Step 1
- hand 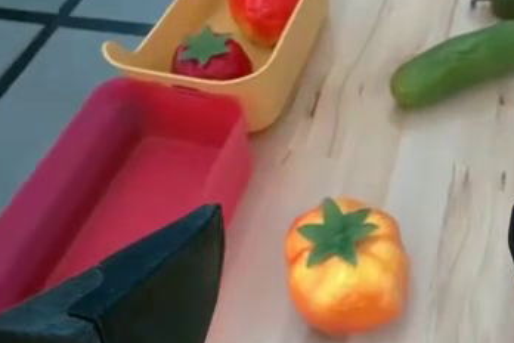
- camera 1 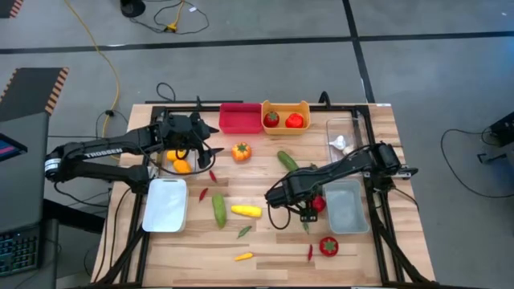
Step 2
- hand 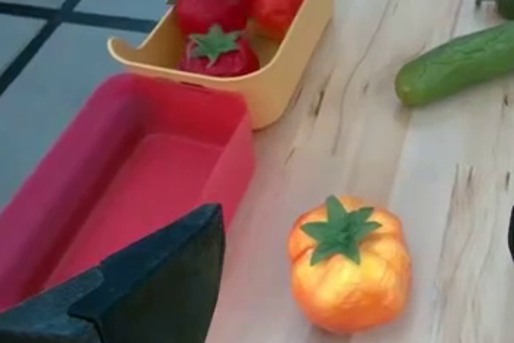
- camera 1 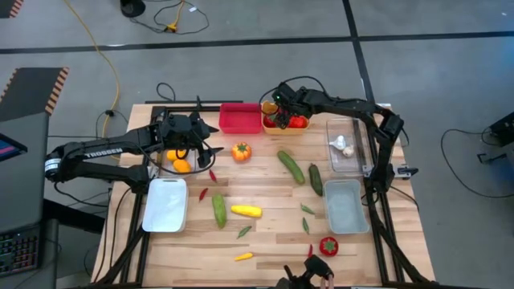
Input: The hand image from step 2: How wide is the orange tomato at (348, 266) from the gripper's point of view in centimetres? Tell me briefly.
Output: Width-wise, the orange tomato at (348, 266) comes in at 6.9 centimetres.
